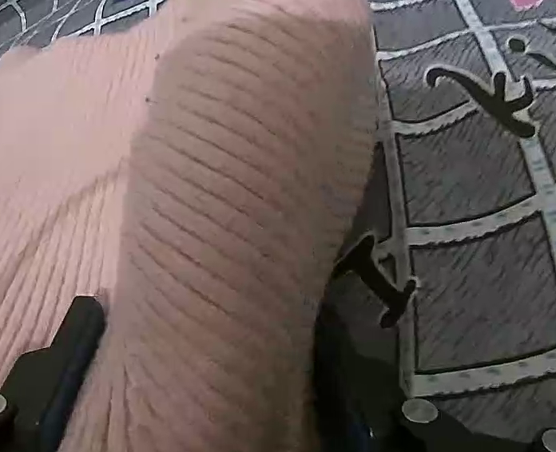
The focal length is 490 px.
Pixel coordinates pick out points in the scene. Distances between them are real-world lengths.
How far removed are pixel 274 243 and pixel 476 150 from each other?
7.5cm

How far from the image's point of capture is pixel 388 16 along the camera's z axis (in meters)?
0.19

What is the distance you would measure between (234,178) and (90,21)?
268mm

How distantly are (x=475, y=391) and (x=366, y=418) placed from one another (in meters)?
0.03

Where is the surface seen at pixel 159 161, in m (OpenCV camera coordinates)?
(-0.022, -0.012, 0.090)

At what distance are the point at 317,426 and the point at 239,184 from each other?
0.05m

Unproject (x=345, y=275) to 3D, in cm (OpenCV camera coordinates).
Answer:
(1.8, 1.3, 13.0)

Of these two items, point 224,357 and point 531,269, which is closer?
point 224,357

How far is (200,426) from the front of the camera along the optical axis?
0.08 m

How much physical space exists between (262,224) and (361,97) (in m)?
0.04

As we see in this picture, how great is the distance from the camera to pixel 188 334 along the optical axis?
0.08 meters

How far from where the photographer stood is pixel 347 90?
97mm

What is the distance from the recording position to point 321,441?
91 millimetres

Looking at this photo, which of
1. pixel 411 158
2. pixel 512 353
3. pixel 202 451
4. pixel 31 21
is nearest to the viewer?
pixel 202 451

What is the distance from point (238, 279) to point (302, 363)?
22mm

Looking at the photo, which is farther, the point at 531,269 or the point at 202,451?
the point at 531,269

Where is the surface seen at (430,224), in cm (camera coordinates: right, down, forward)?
(4.0, 0.0, 12.5)

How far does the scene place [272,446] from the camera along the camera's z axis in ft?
0.28

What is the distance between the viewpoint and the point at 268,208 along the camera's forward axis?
0.287 feet

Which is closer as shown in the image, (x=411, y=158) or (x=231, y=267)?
(x=231, y=267)

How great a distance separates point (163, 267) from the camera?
0.281ft

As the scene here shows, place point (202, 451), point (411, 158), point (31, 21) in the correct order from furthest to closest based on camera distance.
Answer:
point (31, 21), point (411, 158), point (202, 451)

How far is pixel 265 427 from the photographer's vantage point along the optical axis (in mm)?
83
